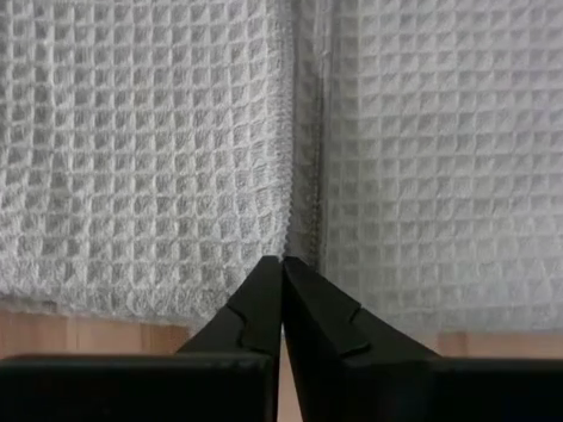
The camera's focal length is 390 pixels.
Operator: Can you tell how far point 42,72 is from the camera, in m?
Robot: 0.130
Operator: Give me the range from the camera to point 341,85. Use m.
Robot: 0.146
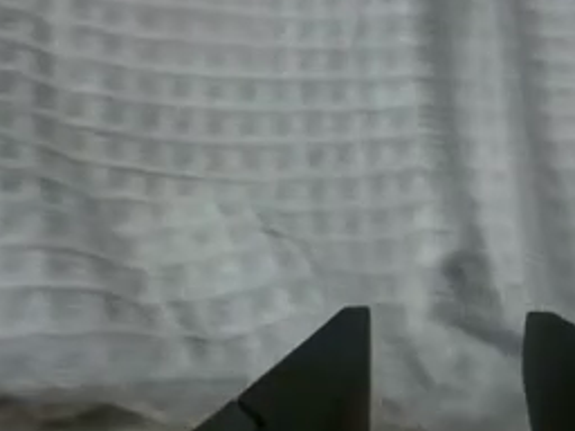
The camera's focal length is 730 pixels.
Operator: Can you tell how far point 484,308 is from the camera, in m?
Robot: 0.148
Operator: Give me the range from the camera to point 279,337. Use m.
Robot: 0.139
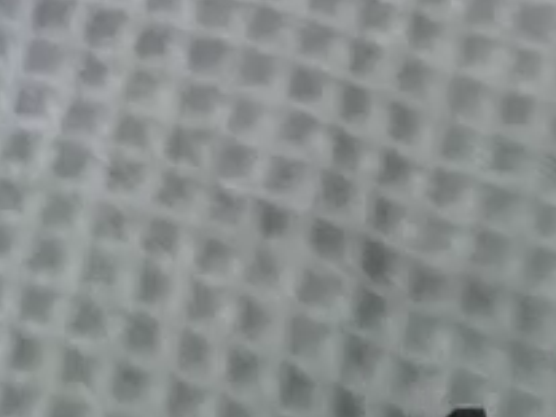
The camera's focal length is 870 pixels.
Operator: Can you tell how far point 439,22 is from the camera, in m?
Robot: 0.128
Operator: Give me the range from the camera to point 490,232. Use m.
Robot: 0.119
